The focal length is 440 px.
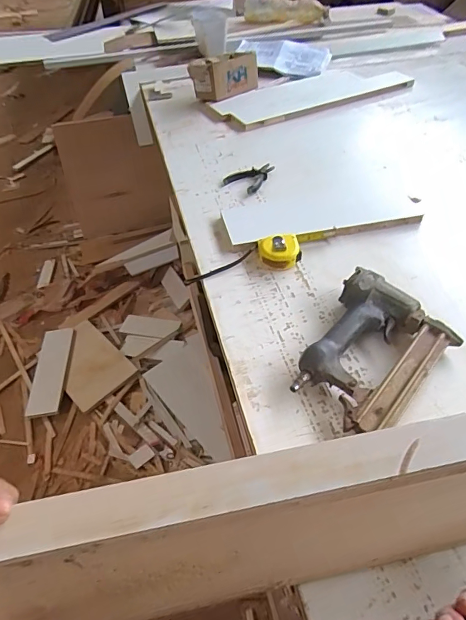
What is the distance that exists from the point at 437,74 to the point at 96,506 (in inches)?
58.78

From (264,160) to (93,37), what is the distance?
169.2 centimetres

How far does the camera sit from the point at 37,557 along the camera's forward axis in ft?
0.96

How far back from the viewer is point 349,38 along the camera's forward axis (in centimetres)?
151.2

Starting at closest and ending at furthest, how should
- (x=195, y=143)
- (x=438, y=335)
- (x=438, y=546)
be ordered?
1. (x=438, y=546)
2. (x=438, y=335)
3. (x=195, y=143)

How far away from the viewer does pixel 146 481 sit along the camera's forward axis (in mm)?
325

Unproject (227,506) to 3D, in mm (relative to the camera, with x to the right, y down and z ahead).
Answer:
(-4, 139, 307)

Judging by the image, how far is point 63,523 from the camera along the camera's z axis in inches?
12.05

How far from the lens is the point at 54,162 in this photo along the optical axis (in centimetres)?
259.2

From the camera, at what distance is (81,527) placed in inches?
11.90

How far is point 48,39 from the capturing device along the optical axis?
85.54 inches

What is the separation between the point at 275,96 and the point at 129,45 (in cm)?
71.4

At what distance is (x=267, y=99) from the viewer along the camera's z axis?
116.0 cm

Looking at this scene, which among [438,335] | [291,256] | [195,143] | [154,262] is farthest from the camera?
[154,262]

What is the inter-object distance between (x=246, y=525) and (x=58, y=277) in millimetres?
1837

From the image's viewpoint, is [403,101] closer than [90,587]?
No

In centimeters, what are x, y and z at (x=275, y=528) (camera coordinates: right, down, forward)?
(3.3, 16.8, 33.4)

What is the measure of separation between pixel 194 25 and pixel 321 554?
1.62 metres

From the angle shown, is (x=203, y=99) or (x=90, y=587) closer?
(x=90, y=587)

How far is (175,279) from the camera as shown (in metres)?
1.83

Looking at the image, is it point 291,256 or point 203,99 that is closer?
point 291,256

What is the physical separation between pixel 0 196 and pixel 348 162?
2190mm

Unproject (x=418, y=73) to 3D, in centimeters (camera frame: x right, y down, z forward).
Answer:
(56.3, -71.9, 131.9)
